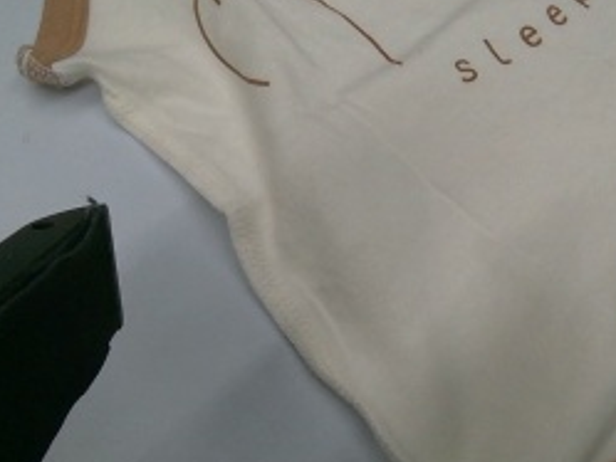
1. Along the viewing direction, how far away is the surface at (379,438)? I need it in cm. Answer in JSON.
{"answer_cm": 12.1}
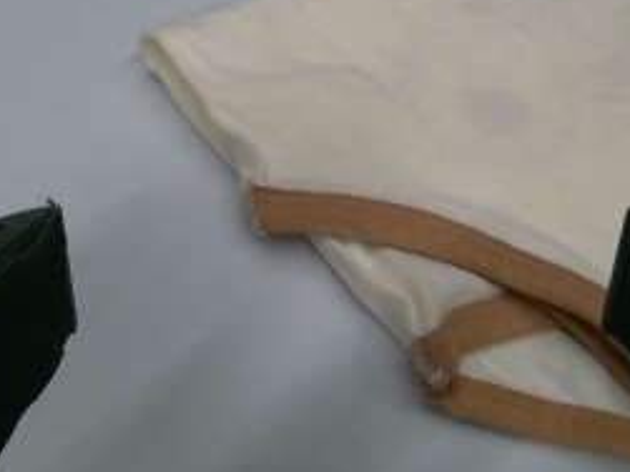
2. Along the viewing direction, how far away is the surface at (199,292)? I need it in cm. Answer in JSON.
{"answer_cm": 13.5}
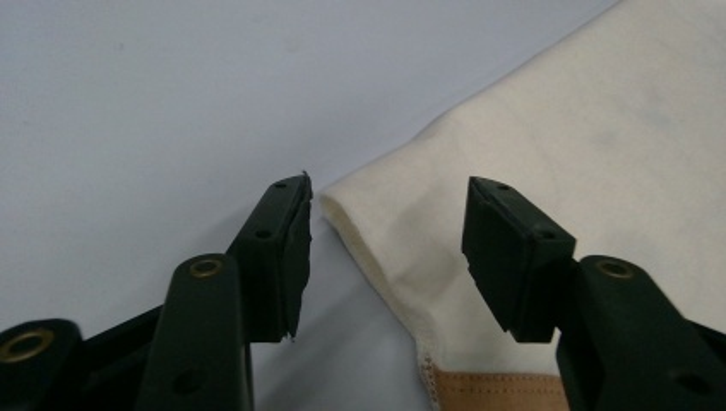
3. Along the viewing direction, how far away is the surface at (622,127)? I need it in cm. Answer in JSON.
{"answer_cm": 16.5}
